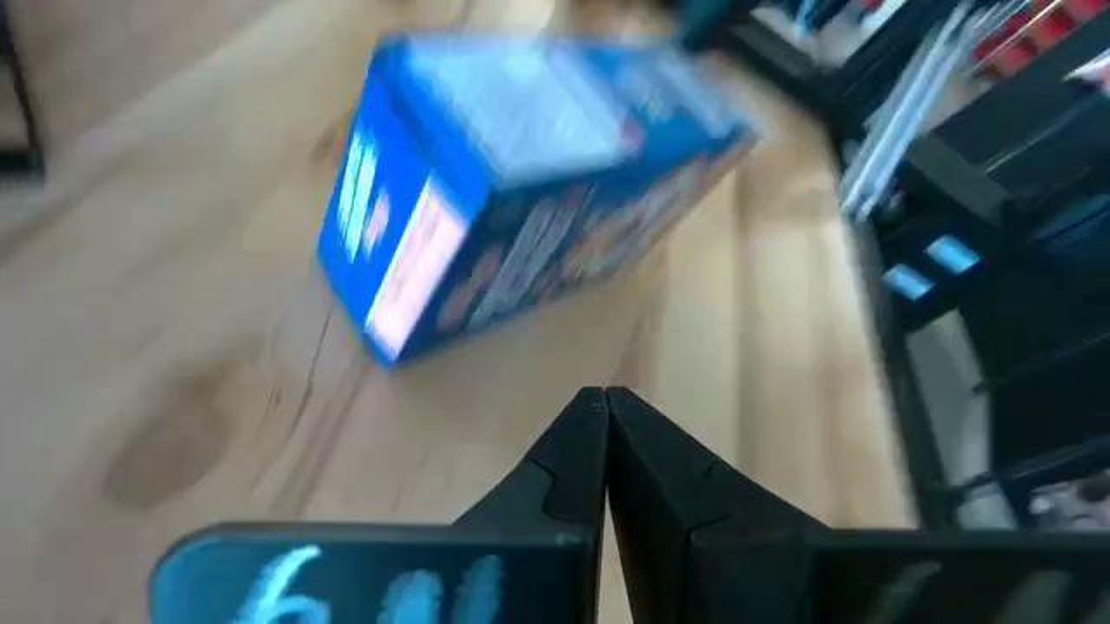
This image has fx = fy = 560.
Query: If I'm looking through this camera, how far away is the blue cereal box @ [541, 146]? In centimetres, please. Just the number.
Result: 11.9
